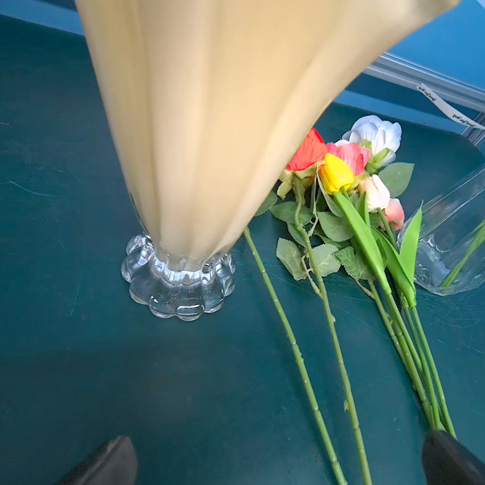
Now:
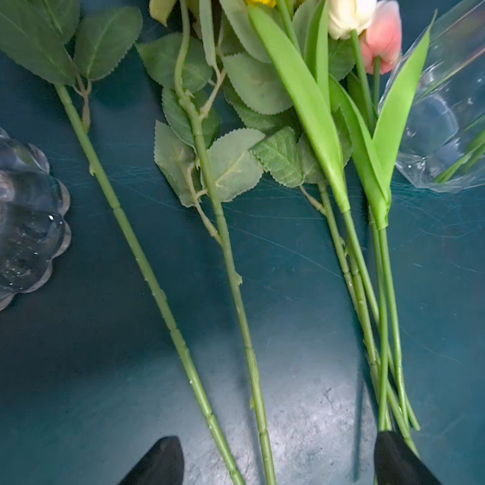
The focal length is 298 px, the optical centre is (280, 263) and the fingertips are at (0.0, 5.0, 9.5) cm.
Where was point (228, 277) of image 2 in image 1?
[326, 317]
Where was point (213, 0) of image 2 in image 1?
[311, 189]
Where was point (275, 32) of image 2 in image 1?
[346, 202]
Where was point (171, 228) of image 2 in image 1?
[286, 292]
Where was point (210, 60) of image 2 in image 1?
[314, 211]
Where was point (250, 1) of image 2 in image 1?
[329, 191]
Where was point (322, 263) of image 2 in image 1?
[376, 328]
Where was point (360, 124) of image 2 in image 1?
[391, 247]
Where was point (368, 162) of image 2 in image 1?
[399, 266]
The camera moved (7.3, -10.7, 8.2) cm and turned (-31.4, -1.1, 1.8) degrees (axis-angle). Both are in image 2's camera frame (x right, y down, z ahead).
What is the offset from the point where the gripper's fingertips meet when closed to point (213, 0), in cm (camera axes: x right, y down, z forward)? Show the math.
Match in image 1: (311, 189)
Lens distortion: small
Without the rotation = (311, 189) rotated by (31.4, 1.1, -1.8) degrees = (323, -41)
Shift in x = 323 − 213 = 110 px
Pixels from centre = 323 − 280 = 43 px
Depth = (focal length × move right − pixels from centre × move ahead) ÷ shift = (298 × 7.3 − 43 × 8.2) ÷ 110 = (2175.4 − 352.6) ÷ 110 = 1822.8 ÷ 110 = 16.6 cm
Right of the camera ≈ -3.7 cm
Down from the camera ≈ -13.7 cm
From the fingertips = (right, down, depth) − fingertips = (-3.7, -13.7, 16.6) − (0.0, 5.0, 9.5) = (-3.7, -18.7, 7.1) cm
Between the fingers? no
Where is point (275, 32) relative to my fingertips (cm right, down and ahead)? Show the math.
Match in image 1: (346, 202)
Lens distortion: small
Without the rotation = (346, 202) rotated by (31.4, 1.1, -1.8) degrees = (370, -19)
Shift in x = 370 − 275 = 95 px
Pixels from centre = 370 − 280 = 90 px
Depth = (focal length × move right − pixels from centre × move ahead) ÷ shift = (298 × 7.3 − 90 × 8.2) ÷ 95 = (2175.4 − 738) ÷ 95 = 1437.4 ÷ 95 = 15.1 cm
Right of the camera ≈ -0.3 cm
Down from the camera ≈ -11.0 cm
From the fingertips = (right, down, depth) − fingertips = (-0.3, -11.0, 15.1) − (0.0, 5.0, 9.5) = (-0.3, -16.0, 5.6) cm
Between the fingers? no
